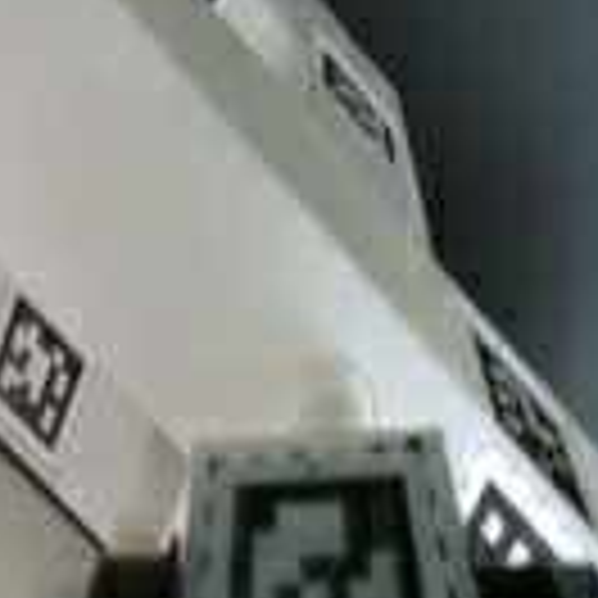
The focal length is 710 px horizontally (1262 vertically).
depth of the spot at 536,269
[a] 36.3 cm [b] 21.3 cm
b
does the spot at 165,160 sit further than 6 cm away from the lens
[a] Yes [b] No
a
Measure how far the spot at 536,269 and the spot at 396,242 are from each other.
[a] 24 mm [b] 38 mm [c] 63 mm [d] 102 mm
d
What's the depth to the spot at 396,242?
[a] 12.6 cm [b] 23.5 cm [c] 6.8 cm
a
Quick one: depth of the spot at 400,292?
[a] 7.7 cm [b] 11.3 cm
b
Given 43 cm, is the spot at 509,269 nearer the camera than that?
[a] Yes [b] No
a
